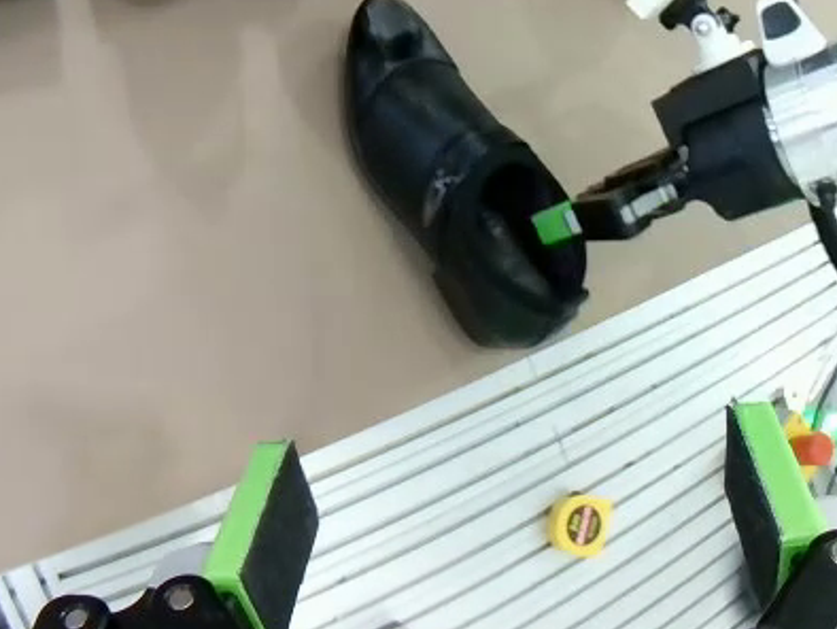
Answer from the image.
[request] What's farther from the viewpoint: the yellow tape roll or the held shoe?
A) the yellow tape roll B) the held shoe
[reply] A) the yellow tape roll
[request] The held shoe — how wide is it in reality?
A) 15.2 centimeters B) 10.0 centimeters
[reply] B) 10.0 centimeters
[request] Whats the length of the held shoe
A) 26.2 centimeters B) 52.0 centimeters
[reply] A) 26.2 centimeters
